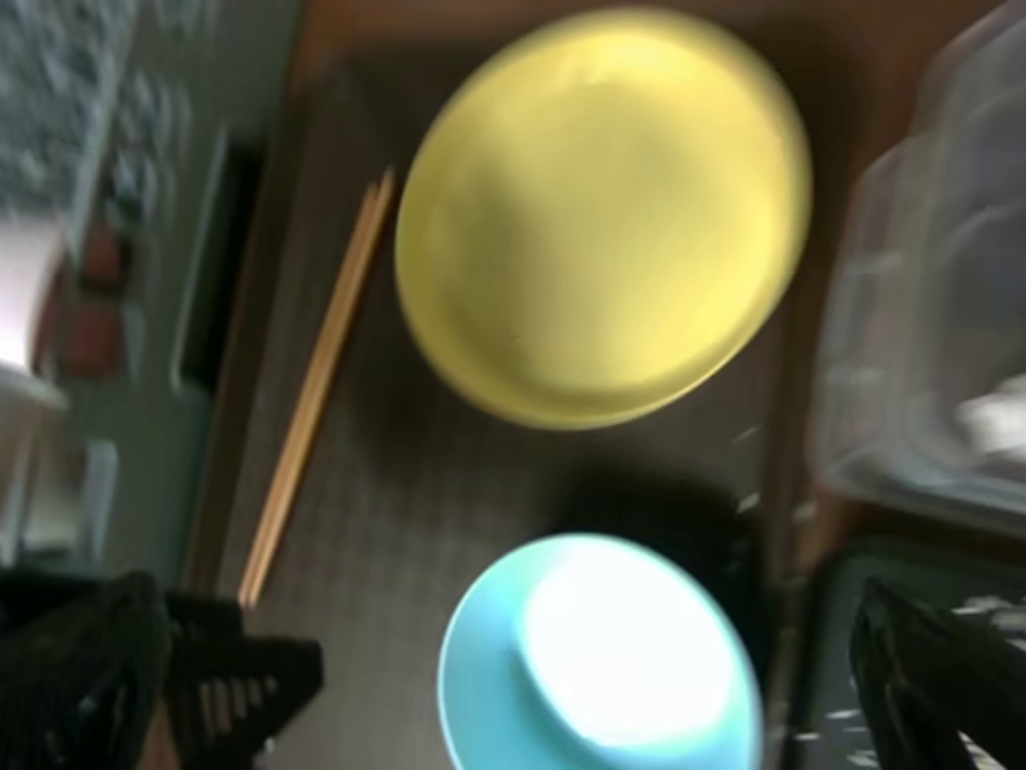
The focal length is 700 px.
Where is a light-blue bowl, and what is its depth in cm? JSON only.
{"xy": [509, 734], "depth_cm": 28.7}
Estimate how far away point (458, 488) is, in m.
0.34
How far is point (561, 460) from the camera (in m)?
0.32
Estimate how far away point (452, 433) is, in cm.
34.2
